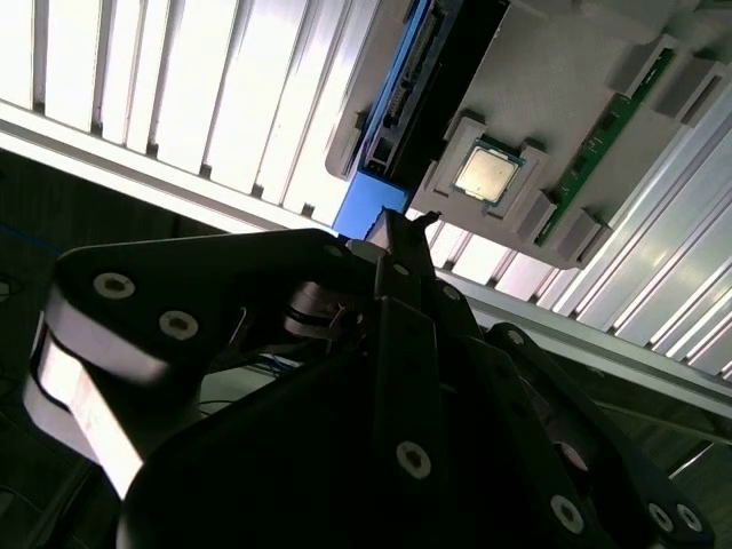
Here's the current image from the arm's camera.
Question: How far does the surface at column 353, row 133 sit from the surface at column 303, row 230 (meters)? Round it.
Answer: roughly 0.20 meters

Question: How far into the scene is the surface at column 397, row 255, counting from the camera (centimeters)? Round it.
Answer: I'd estimate 13 centimeters.

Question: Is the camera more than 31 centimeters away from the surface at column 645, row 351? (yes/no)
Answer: Yes.

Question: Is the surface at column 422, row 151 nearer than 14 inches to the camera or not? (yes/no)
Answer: Yes.

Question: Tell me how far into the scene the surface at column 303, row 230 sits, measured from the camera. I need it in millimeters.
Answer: The surface at column 303, row 230 sits about 118 millimeters away.

